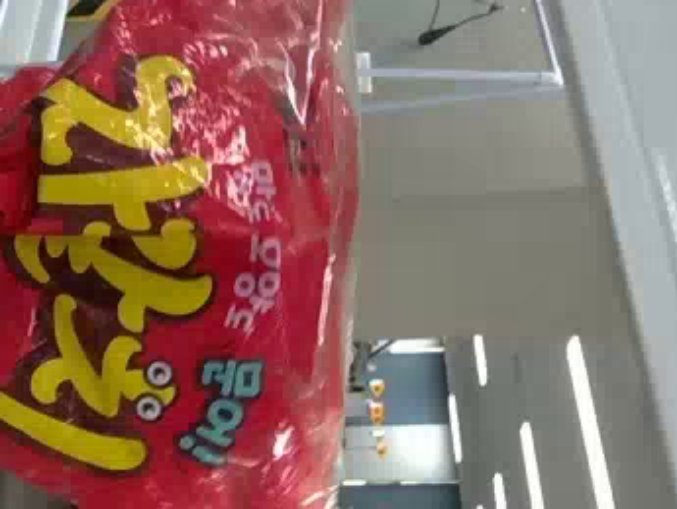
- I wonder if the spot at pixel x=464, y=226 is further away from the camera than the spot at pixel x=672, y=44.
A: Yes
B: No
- A
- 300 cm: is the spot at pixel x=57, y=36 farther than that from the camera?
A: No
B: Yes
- A
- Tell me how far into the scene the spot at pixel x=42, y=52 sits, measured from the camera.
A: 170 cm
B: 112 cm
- A
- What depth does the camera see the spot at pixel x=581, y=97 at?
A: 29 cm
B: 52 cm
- A
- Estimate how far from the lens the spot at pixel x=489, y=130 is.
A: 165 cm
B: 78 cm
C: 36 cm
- A
